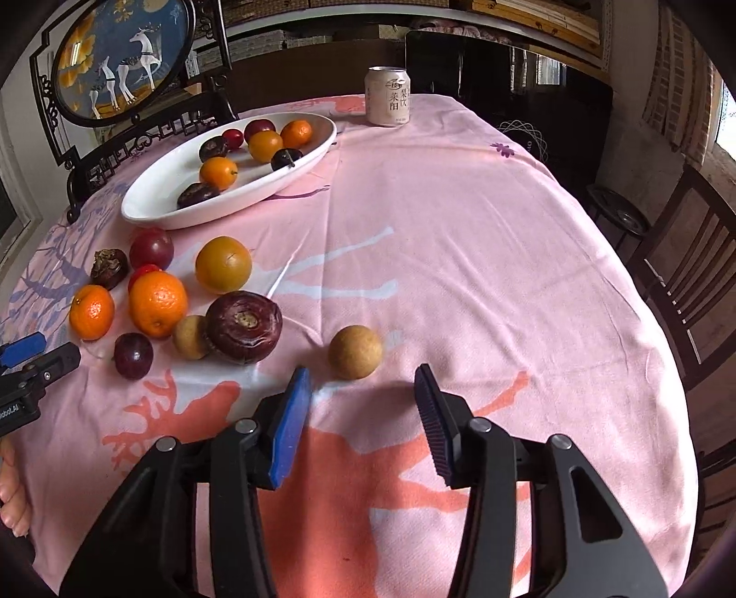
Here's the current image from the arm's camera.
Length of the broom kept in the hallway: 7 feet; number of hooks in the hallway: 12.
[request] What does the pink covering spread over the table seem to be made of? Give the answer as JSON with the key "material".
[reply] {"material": "fabric"}
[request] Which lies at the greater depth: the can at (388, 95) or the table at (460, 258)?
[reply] The can.
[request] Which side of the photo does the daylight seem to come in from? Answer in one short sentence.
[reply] Daylight seems to come in from a window on the right.
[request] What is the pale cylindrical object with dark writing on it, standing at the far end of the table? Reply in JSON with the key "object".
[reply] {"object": "drink can"}
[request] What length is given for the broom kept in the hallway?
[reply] 7 feet
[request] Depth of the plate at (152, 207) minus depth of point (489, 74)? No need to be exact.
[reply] -1.55 metres.
